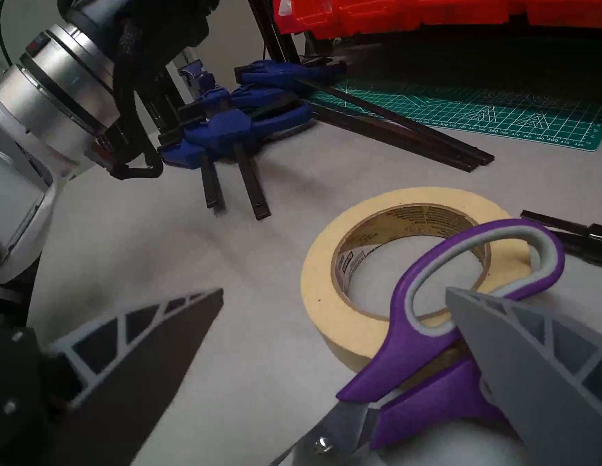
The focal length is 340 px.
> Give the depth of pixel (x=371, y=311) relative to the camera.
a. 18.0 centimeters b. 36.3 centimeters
a
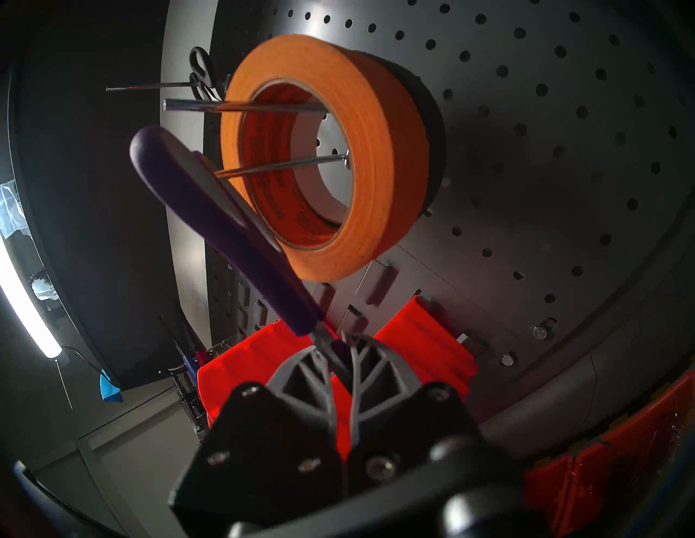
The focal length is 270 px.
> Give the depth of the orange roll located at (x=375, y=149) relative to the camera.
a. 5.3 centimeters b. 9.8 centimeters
b
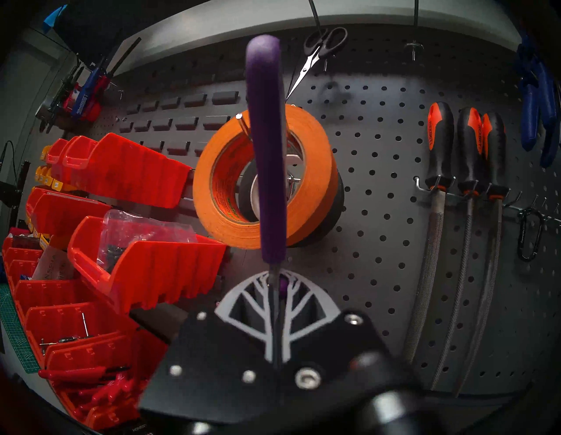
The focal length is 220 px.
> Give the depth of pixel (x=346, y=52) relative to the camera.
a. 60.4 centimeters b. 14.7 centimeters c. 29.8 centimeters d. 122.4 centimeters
c
